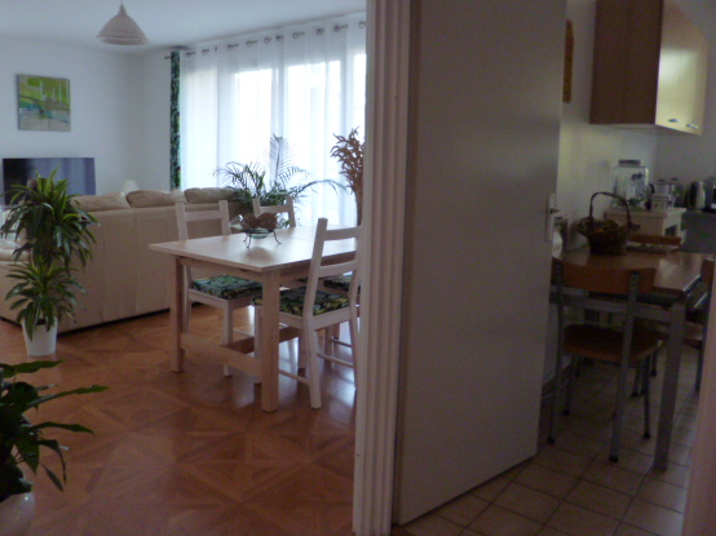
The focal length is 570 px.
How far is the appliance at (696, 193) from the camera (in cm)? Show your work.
Edge pixels: (699, 180), (698, 210)
Physical size ≈ 21.7 cm
Size in pixels = √((699 - 698)² + (210 - 180)²) = 30 px
Depth = focal length · physical size / size in pixels = 570 · 21.7 / 30 = 412.3 cm
